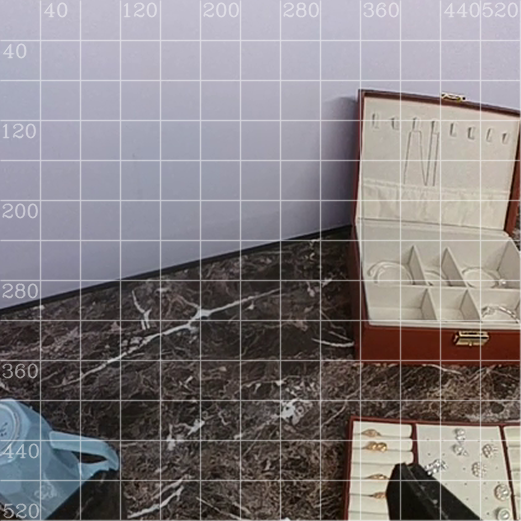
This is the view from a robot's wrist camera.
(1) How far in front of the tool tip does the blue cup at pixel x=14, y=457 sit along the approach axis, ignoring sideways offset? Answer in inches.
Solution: 4.1 in more.
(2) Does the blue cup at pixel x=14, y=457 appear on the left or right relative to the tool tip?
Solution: My answer: left.
